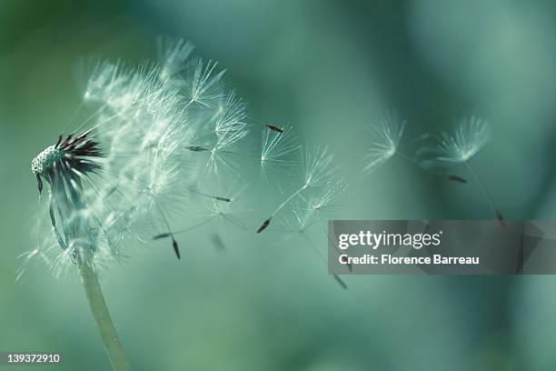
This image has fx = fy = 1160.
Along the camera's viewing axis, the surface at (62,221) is 14.7 cm out.
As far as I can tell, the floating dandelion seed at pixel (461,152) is 16.9 cm from the camera.
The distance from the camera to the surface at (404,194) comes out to 24.7 cm.
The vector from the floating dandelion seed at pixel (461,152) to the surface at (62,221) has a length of 5.9 cm.
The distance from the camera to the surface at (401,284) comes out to 24.6 cm.
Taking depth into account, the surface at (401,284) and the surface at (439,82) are 4.4 cm apart.
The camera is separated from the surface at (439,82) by 24.7 cm.
